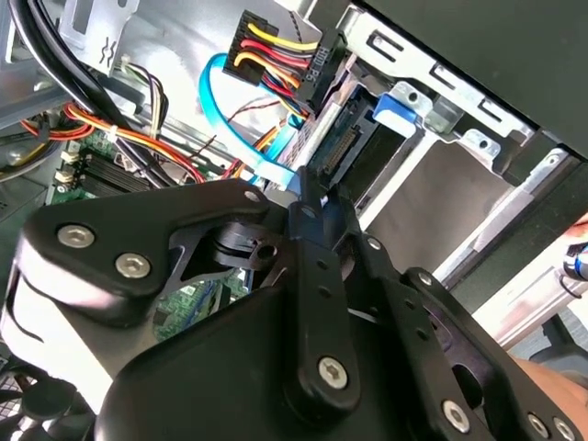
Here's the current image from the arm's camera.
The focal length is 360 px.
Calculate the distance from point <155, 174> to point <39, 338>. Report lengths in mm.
180mm.

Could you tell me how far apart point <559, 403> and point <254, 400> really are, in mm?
406mm.

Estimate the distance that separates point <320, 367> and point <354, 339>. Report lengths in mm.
23mm.

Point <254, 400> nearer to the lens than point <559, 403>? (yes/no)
Yes.

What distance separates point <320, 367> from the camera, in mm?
64mm.

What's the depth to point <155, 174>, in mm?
241mm.

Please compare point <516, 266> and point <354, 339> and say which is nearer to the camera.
Point <354, 339>.

